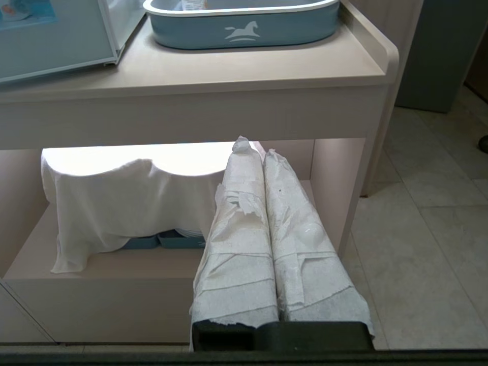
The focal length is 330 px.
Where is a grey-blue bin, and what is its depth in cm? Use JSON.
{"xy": [239, 23], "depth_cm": 52.5}
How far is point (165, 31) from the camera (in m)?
0.548
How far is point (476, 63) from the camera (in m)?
2.040
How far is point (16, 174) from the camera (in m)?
0.875
